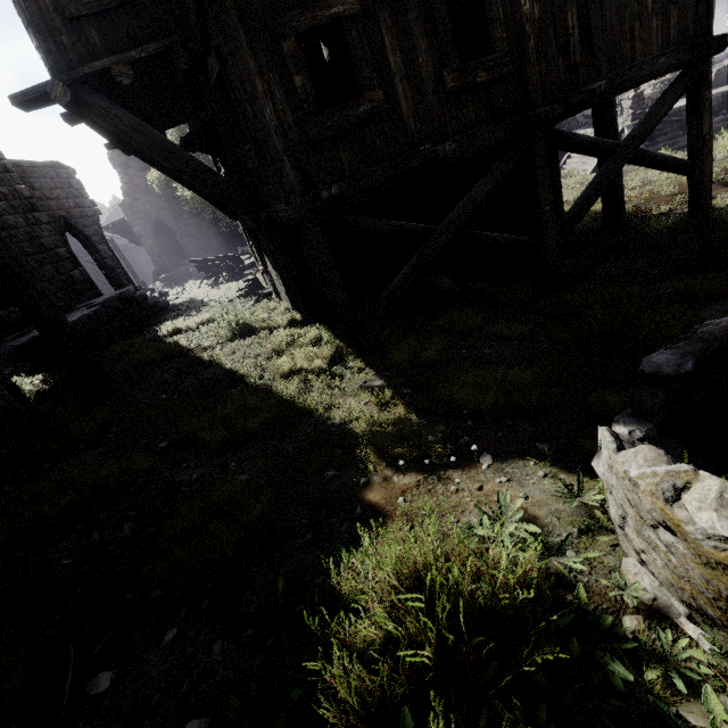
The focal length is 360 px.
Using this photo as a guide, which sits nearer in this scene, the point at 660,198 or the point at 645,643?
the point at 645,643

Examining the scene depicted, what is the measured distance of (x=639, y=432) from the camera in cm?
210

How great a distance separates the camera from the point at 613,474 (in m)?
1.84

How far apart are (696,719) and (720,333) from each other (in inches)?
74.2

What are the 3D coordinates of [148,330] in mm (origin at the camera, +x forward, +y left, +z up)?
(11109, 6579, 1024)

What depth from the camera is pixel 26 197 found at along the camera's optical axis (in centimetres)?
1221

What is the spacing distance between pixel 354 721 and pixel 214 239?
34239mm

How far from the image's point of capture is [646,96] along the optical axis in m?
19.7

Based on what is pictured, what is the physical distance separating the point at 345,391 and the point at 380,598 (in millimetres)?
2908

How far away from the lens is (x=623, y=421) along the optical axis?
2.23 meters

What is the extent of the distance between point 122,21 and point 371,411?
7573mm

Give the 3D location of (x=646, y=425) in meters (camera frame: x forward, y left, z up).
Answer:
(2.14, -1.66, -0.36)

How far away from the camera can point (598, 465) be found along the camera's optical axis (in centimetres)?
237

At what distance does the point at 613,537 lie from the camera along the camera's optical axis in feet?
6.70

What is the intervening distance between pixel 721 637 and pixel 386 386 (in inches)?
137

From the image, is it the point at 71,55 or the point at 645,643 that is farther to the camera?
the point at 71,55

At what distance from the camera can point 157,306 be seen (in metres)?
13.4

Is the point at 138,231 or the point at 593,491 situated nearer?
the point at 593,491

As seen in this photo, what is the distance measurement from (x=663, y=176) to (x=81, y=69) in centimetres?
1763

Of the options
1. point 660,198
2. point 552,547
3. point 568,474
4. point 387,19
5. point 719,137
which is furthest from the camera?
point 719,137

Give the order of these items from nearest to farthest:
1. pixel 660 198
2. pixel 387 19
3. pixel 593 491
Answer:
pixel 593 491 → pixel 387 19 → pixel 660 198

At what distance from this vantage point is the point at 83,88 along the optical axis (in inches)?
234

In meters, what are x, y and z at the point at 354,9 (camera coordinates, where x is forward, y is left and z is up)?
(5.00, 0.13, 4.87)
